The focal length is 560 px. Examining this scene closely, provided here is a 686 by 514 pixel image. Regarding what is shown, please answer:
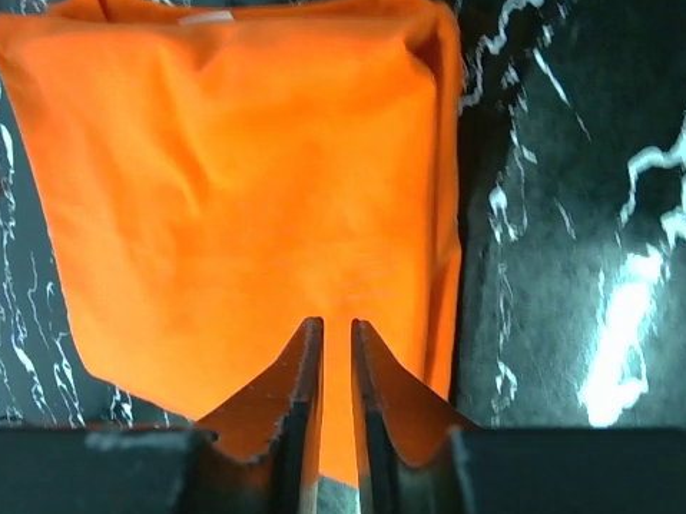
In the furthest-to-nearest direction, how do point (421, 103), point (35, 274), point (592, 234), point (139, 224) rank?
1. point (35, 274)
2. point (139, 224)
3. point (592, 234)
4. point (421, 103)

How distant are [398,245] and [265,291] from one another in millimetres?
57

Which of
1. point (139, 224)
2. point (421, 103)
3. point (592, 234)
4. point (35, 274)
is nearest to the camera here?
point (421, 103)

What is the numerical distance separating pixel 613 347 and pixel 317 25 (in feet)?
0.483

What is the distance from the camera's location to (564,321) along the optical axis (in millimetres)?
201

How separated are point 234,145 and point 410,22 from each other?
76mm

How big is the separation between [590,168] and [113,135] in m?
0.181

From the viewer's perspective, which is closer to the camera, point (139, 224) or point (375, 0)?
point (375, 0)

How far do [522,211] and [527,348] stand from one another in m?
0.054

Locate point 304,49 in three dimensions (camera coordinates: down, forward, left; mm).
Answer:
(-65, 174, 12)

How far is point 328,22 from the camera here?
17.2 centimetres

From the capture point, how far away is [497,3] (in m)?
0.176

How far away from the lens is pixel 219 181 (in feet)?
0.682

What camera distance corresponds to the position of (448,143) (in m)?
0.177

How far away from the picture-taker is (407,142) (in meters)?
0.172

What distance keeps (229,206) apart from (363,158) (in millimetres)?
58

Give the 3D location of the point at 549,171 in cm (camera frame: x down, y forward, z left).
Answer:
(-2.9, 18.6, -6.9)

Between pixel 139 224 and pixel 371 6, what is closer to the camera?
pixel 371 6

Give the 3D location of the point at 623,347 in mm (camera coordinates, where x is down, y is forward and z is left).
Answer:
(31, 193, -97)

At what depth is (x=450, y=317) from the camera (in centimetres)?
21.1

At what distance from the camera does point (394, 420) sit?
8.3cm

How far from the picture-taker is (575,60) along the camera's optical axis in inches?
6.70
